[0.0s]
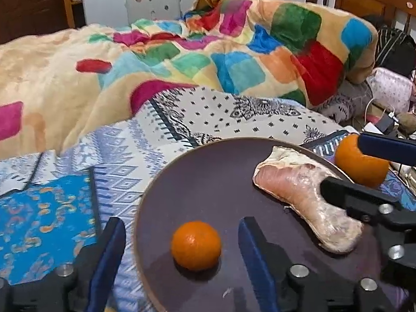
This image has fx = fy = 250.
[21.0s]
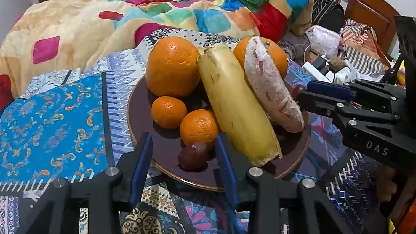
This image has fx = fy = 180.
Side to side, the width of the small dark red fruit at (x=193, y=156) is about 2.4 cm.
